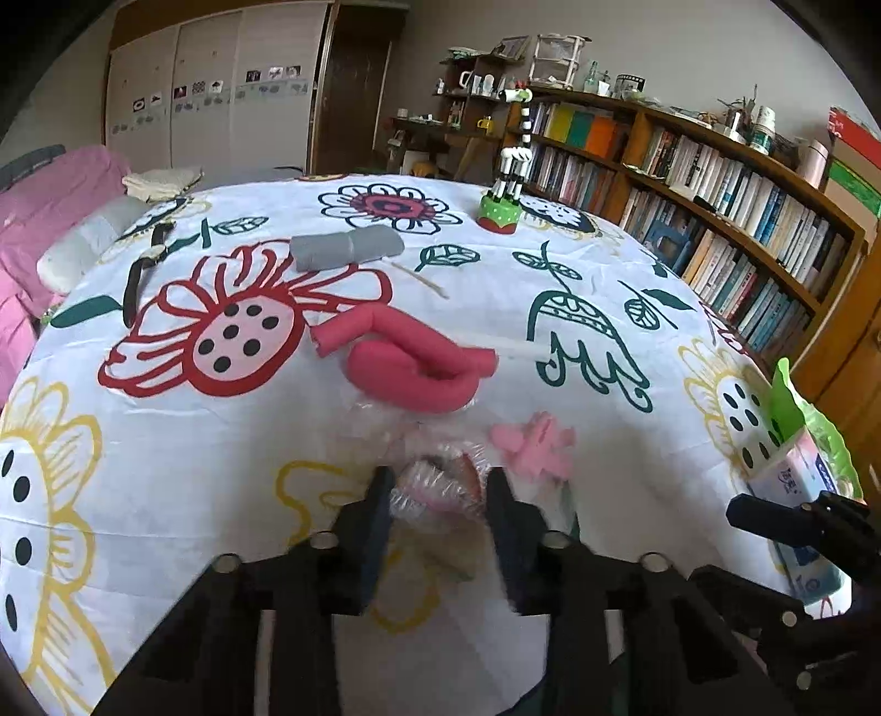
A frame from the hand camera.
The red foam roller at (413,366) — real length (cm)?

7.8 cm

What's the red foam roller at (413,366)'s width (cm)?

4.3 cm

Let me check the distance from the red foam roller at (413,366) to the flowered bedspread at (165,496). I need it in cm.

12.8 cm

